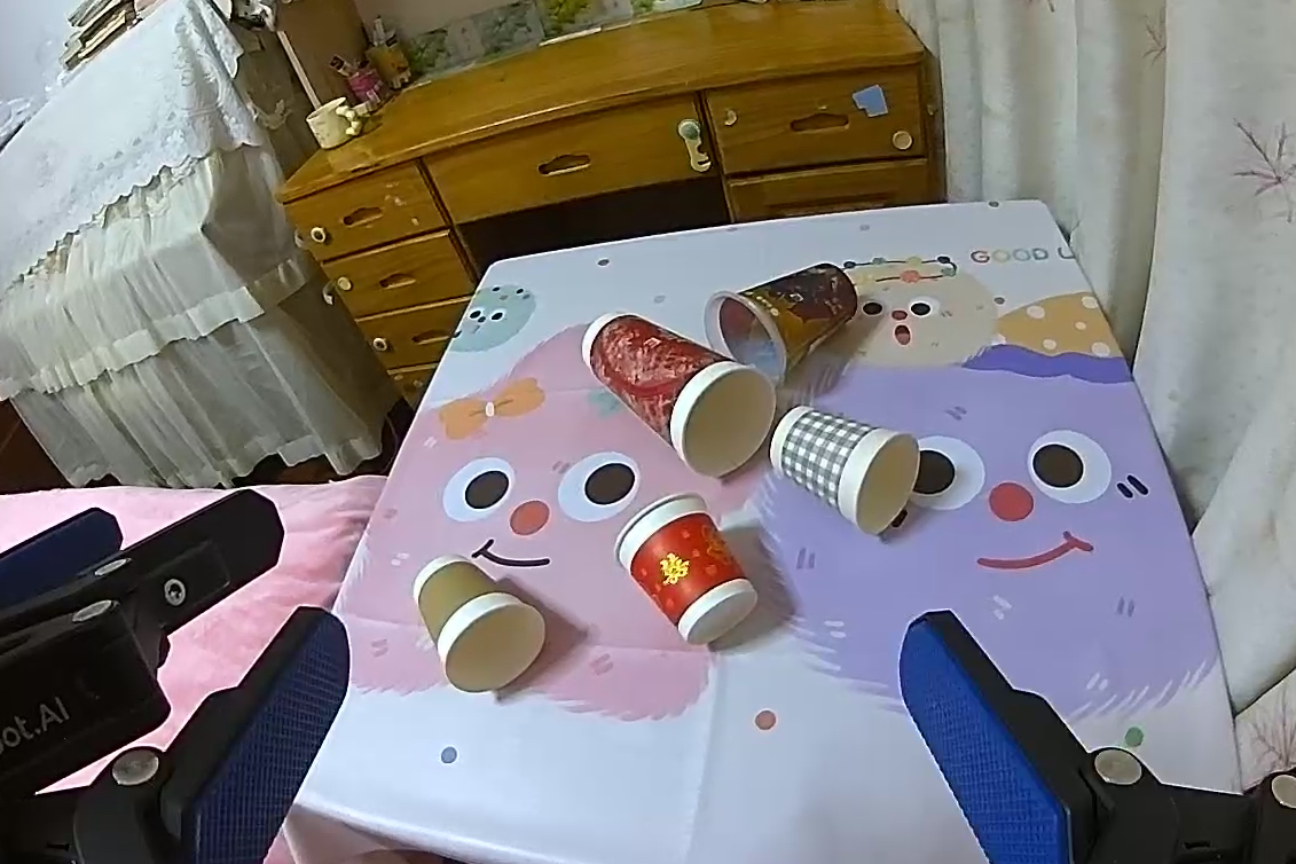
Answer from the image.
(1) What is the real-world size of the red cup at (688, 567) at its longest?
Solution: 4.2 inches
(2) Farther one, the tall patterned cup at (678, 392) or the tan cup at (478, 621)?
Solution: the tall patterned cup
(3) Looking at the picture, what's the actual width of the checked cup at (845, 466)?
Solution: 2.7 inches
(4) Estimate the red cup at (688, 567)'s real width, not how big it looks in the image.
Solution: 2.6 inches
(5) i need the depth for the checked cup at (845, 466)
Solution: 19.7 inches
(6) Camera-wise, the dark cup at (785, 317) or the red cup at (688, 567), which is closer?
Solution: the red cup
